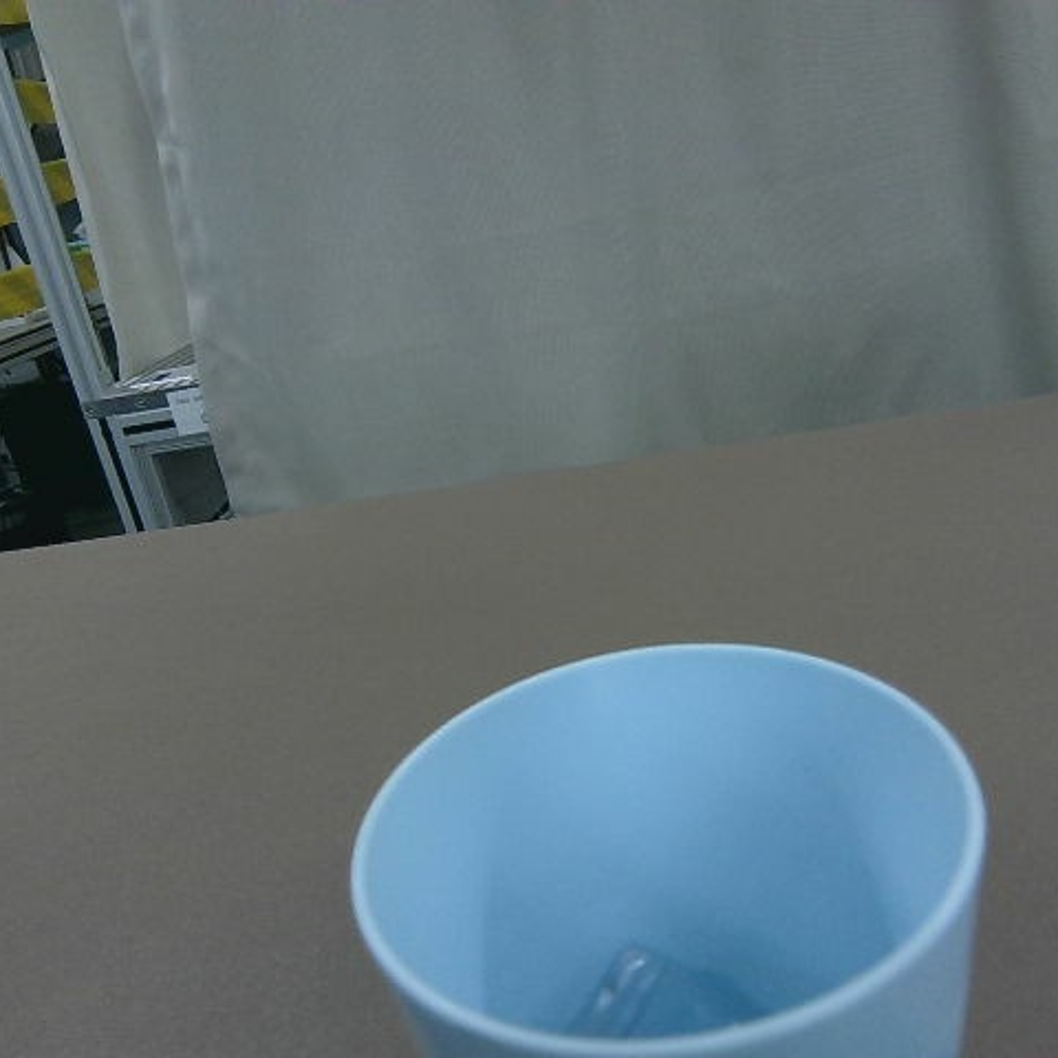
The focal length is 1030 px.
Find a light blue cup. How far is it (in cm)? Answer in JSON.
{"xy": [706, 849], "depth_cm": 17.5}
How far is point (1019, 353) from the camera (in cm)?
104.6
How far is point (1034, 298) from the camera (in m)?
1.018
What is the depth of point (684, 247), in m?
1.045
